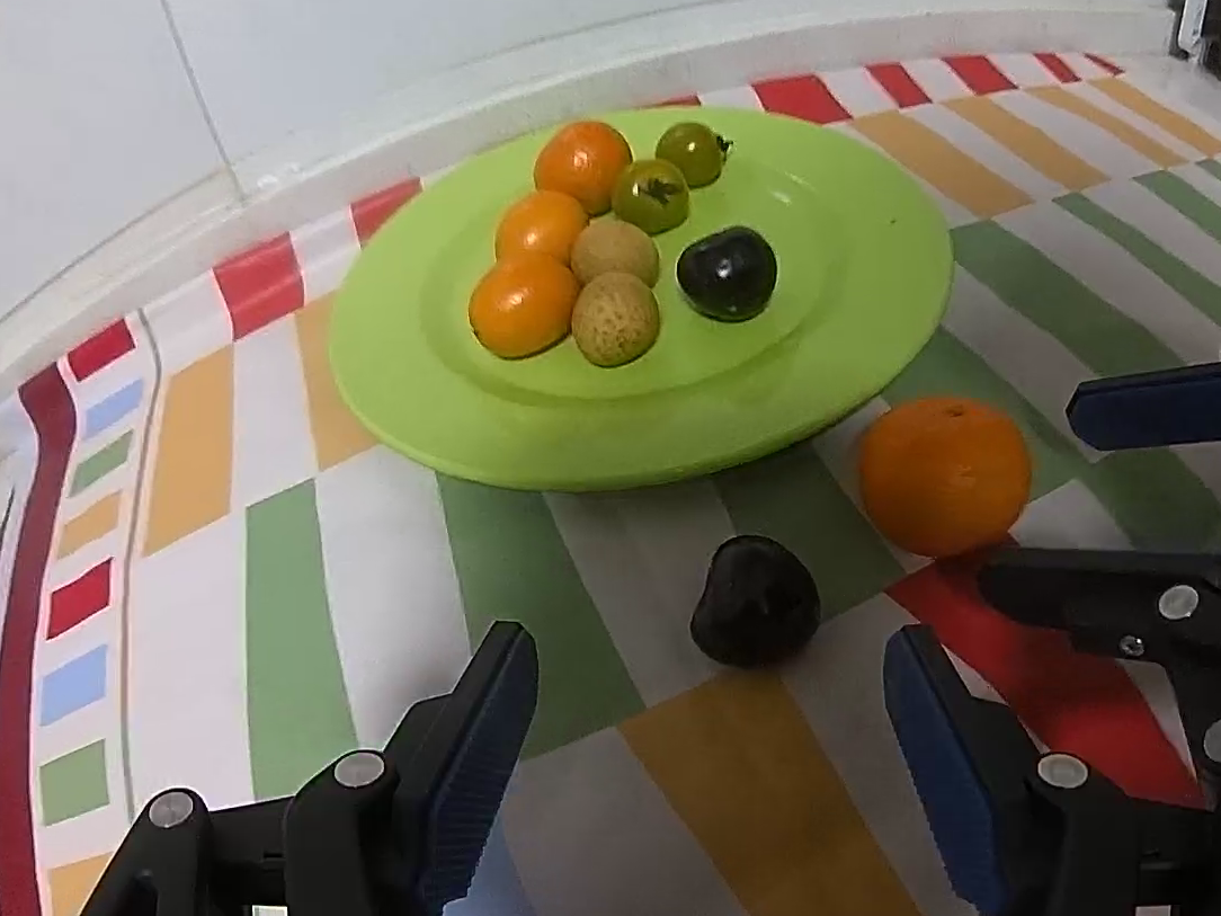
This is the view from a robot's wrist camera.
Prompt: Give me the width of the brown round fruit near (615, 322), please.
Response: 2.6 cm

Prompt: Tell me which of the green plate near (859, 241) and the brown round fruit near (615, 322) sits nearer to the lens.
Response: The brown round fruit

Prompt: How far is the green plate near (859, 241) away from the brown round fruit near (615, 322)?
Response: 9.4 cm

